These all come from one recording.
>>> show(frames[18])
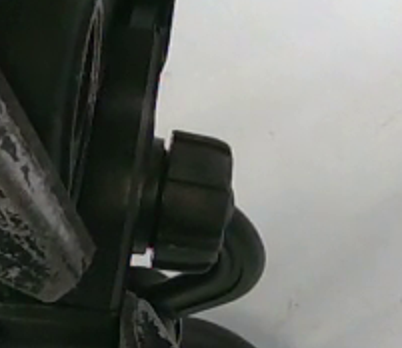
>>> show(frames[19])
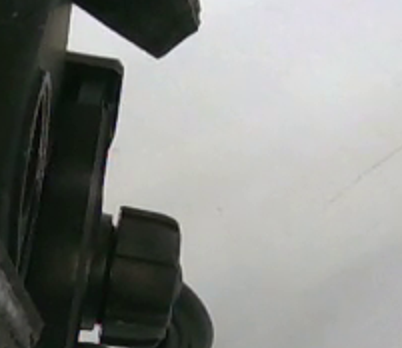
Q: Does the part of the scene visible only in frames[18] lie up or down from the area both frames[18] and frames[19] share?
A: down
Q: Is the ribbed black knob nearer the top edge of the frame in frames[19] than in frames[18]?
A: no
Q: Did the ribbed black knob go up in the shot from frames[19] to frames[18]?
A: yes
